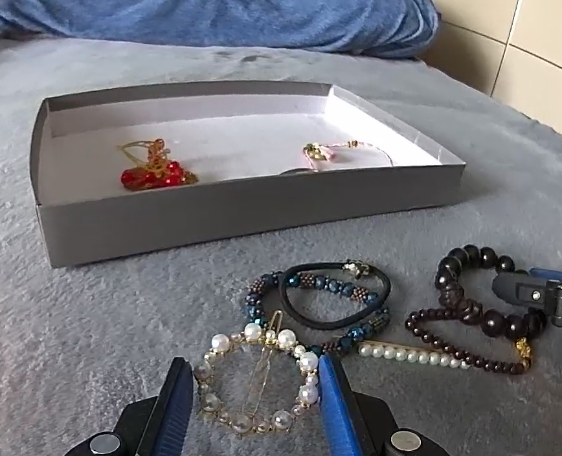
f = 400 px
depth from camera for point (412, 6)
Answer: 97.8 centimeters
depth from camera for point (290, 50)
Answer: 89.8 centimeters
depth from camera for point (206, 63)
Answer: 58.7 centimeters
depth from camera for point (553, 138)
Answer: 64.8 centimeters
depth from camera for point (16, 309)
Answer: 14.6 centimeters
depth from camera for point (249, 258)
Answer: 20.3 centimeters
